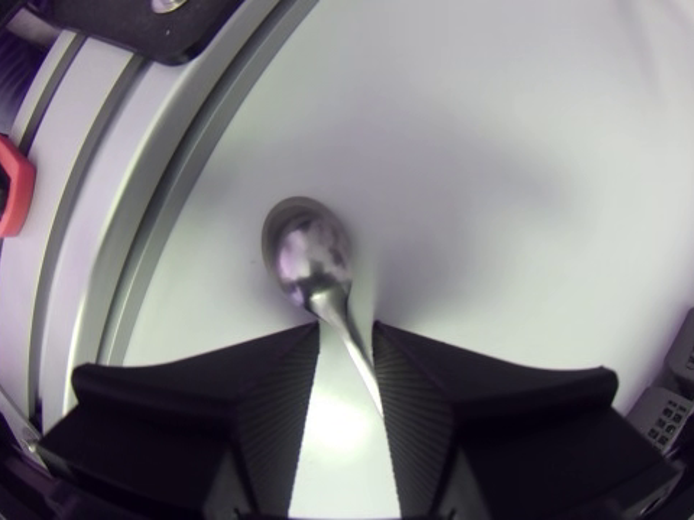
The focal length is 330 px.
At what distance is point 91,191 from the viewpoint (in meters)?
0.074

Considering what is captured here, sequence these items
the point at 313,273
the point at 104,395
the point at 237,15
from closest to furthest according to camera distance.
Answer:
the point at 104,395
the point at 237,15
the point at 313,273

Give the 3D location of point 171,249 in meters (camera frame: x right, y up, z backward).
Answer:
(-0.067, 0.003, -0.113)

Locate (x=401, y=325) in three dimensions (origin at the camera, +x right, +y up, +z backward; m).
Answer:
(0.020, -0.024, -0.117)

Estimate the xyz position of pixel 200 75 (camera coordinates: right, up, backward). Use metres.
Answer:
(-0.041, 0.050, -0.074)

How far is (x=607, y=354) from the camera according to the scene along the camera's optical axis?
0.399ft

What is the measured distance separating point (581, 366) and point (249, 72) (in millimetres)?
188

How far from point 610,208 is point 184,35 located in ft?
0.578

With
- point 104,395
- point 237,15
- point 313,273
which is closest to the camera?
point 104,395

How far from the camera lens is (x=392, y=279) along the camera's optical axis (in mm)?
115

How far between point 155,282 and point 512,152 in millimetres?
149

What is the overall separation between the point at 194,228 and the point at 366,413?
97 millimetres

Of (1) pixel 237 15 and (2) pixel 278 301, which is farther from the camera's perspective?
(2) pixel 278 301

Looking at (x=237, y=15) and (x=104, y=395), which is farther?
(x=237, y=15)

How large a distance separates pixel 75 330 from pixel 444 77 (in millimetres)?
158

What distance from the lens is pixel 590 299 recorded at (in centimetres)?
11.8

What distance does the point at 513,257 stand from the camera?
4.54 inches

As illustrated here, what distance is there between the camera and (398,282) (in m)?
0.115

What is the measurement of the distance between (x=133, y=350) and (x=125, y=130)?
0.092 meters

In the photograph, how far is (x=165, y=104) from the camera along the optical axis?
0.232ft

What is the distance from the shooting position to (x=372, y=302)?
0.379 feet

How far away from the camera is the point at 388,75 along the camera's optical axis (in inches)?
4.23
